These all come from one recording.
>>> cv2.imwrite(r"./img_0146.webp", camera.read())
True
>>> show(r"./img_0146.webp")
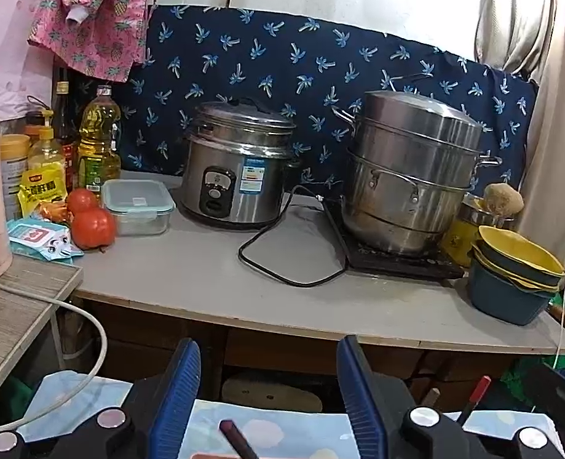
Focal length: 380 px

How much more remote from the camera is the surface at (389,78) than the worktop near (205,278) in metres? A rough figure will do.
0.34 m
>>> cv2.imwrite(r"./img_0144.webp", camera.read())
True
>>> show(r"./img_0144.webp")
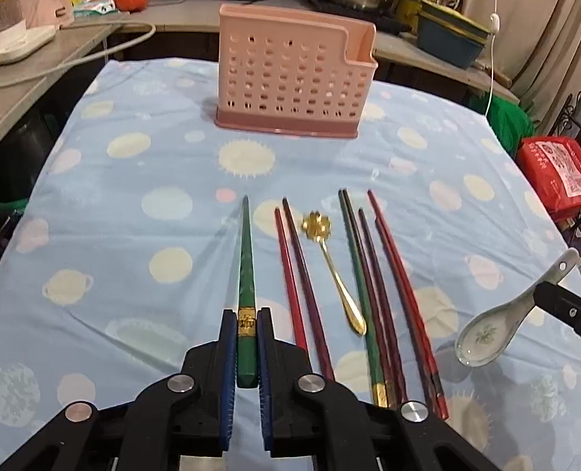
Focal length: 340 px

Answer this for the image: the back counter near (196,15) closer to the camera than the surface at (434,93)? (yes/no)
Yes
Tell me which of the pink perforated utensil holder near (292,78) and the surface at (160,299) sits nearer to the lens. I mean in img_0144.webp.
The surface at (160,299)
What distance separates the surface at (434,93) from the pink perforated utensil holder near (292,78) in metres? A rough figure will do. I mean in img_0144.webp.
0.73 m
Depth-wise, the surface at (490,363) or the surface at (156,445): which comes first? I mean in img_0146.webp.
The surface at (156,445)
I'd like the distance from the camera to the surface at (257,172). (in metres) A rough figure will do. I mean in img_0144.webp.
0.35 m
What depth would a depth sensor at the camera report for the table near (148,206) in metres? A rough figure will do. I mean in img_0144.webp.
0.29 m
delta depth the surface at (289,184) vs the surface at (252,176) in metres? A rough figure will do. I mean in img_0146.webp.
0.35 m
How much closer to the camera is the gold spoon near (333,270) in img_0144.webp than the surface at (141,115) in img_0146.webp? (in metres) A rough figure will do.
0.75 m
